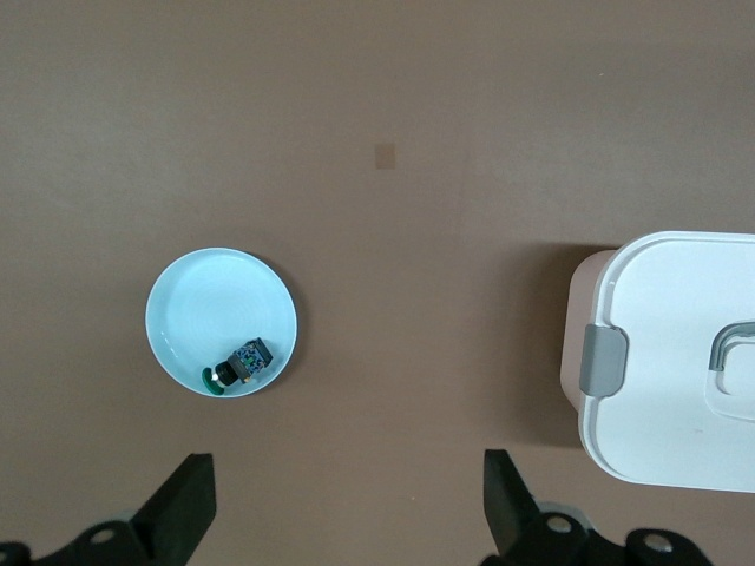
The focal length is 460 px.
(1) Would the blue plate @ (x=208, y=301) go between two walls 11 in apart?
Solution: Yes.
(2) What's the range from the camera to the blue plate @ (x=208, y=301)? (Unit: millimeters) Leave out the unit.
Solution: 562
